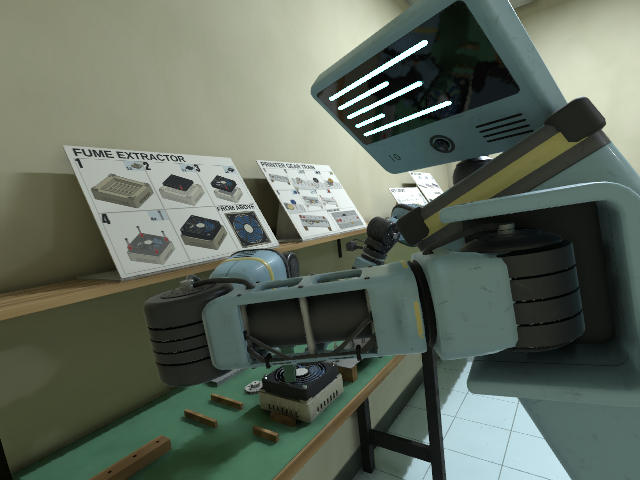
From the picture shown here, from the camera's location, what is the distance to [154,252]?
0.698 m

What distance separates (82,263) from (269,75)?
86.8 cm

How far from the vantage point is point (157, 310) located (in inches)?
13.87

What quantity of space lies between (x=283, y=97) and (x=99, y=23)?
2.068 feet

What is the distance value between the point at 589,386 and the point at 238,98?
1121 millimetres

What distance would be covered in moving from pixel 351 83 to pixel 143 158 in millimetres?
535

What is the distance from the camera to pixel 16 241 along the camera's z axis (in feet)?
2.170

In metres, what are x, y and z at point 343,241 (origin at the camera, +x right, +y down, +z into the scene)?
(0.107, 0.007, 1.621)

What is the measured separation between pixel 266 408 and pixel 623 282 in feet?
2.187

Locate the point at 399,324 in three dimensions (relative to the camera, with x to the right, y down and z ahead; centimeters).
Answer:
(7.0, 7.5, 31.6)

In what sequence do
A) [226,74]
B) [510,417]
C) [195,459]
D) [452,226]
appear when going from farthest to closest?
[510,417] > [226,74] > [195,459] > [452,226]

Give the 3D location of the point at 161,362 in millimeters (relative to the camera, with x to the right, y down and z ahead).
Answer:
(-161, 124, 363)

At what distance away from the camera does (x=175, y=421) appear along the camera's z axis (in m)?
0.751

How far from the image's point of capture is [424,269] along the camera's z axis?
324mm

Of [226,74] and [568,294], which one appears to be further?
[226,74]

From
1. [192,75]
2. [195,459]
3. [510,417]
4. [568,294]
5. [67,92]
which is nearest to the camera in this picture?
[568,294]

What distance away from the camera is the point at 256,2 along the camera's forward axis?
47.96 inches

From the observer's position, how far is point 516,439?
5.707 ft

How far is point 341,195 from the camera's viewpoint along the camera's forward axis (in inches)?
54.70

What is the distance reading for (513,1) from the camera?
257.5 centimetres

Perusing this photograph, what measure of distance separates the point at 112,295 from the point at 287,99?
0.908 metres

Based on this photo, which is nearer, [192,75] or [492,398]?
[192,75]

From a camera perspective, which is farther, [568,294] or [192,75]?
[192,75]
